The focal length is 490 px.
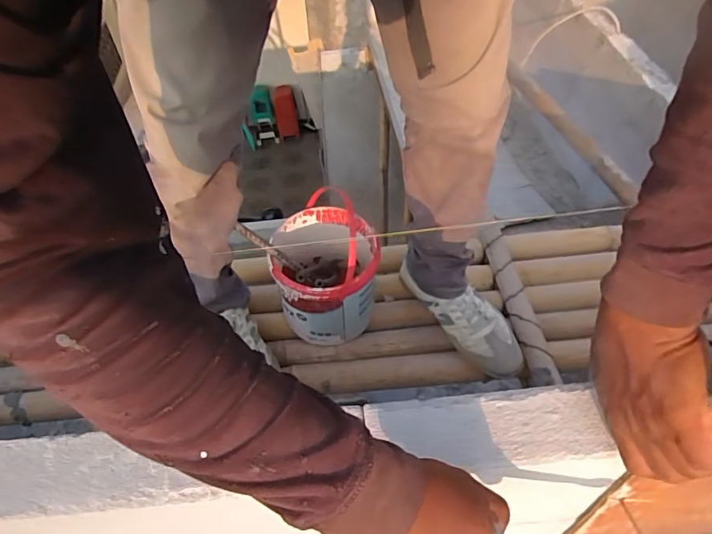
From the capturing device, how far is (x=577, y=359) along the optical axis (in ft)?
2.951

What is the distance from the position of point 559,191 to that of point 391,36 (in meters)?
1.594

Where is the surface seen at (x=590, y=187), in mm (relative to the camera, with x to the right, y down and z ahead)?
(909, -309, 1963)

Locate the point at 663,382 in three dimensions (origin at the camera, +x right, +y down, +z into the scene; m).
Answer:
(0.218, 0.083, 0.362)

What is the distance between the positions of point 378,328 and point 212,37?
608 millimetres

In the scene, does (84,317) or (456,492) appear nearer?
(84,317)

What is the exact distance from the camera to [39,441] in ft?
1.472

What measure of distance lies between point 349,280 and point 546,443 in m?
0.371

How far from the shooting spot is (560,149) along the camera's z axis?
2.068 m

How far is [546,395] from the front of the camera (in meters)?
0.471

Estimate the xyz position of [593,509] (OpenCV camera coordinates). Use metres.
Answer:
(0.242, 0.249, 0.516)

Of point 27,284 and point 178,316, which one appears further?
point 178,316

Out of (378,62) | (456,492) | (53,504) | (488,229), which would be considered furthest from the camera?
(378,62)

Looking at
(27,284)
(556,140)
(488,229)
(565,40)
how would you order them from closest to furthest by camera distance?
(27,284), (488,229), (565,40), (556,140)

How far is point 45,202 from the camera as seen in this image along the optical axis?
0.210 meters

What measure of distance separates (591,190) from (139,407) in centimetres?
203.5

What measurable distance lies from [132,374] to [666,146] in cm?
33.5

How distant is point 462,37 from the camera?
1.845ft

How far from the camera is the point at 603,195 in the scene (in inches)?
75.97

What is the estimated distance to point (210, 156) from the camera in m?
0.580

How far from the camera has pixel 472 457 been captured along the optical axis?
1.479 ft

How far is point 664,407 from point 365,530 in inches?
9.17
